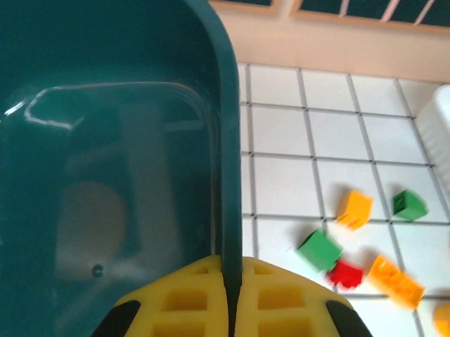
Suppose the small green lego at <408, 206> leans over sideways onto the small green brick at <318, 248>. Which side of the small green lego at <408, 206> should be propped, left or right, camera's view?
1: left
2: right
1
The orange-yellow lego at <391, 281> is not as close as the small green brick at <318, 248> to which side edge of the photo, left or right?
1: right
2: left
2
Poking the orange-yellow lego at <391, 281> so it moves toward the image's vertical centre line: left or right side?
1: right
2: left
1
